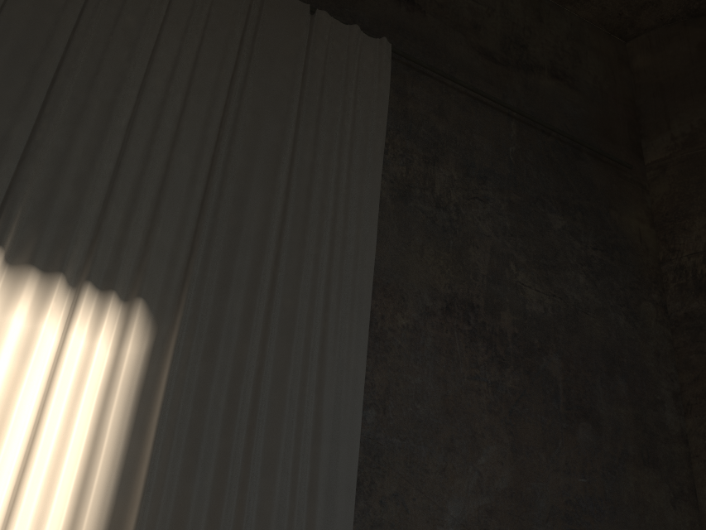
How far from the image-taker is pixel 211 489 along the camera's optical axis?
4882 millimetres

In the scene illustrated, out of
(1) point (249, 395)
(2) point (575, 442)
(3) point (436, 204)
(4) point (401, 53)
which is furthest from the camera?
(4) point (401, 53)

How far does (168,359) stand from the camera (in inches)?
206

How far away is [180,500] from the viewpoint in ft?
15.5

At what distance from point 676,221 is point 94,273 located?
7.21m

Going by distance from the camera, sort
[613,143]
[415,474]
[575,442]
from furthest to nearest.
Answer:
[613,143] → [575,442] → [415,474]

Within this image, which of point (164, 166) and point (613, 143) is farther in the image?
point (613, 143)

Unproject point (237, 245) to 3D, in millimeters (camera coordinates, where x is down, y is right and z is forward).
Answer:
(-158, -958, 6123)

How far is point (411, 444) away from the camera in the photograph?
6.07 meters

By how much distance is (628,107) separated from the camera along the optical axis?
10823 mm

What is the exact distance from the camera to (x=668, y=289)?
8.93 m

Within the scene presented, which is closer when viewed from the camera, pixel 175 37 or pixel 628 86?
pixel 175 37

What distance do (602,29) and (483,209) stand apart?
16.5 ft

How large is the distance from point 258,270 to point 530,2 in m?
6.95

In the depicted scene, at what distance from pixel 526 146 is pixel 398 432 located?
14.8 feet

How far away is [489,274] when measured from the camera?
25.1ft

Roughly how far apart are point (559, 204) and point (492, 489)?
3.94 metres

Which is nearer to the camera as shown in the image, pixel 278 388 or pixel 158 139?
pixel 278 388

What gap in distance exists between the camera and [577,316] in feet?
26.1

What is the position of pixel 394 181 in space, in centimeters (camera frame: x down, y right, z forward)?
(-84, 42, 772)

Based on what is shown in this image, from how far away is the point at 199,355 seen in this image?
5.44m

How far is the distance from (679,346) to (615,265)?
1176 millimetres

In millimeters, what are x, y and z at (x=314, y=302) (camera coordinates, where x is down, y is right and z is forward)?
(318, -329, 6174)
